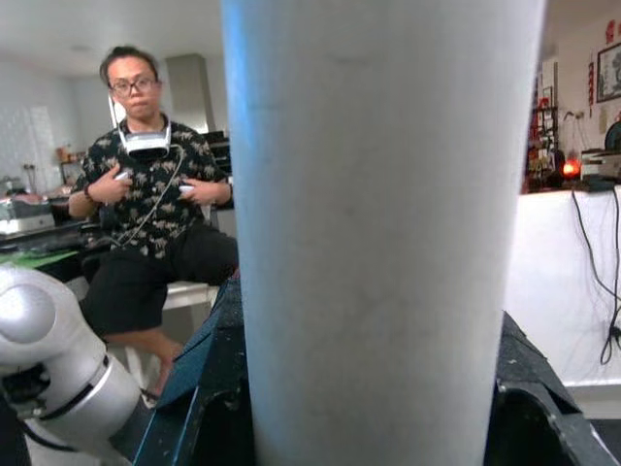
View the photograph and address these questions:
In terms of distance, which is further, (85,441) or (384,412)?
(85,441)

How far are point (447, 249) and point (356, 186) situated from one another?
0.59 inches

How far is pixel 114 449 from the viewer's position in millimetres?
324

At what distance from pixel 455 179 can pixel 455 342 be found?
23 mm

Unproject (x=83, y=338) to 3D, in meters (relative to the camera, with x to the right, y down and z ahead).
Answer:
(-0.180, 0.085, 0.313)

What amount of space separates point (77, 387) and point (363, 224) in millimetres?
333

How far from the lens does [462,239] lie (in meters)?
0.052

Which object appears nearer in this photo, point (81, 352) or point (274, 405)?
point (274, 405)

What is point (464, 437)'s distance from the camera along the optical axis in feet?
0.195

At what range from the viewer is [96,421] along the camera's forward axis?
0.311 metres

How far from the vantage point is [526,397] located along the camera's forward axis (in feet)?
0.206

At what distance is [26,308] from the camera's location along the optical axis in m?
0.275

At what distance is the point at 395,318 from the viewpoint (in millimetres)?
54

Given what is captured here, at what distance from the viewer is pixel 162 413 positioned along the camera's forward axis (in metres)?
0.061

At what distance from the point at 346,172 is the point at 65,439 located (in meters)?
0.365

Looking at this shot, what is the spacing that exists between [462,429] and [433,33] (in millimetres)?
54

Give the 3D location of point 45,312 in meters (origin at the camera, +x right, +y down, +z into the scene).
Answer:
(-0.191, 0.058, 0.284)

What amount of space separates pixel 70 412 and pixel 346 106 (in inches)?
13.72

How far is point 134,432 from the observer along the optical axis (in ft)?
1.100

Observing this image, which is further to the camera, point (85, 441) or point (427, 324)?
point (85, 441)

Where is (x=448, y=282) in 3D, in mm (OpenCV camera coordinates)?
(19, 7, 54)
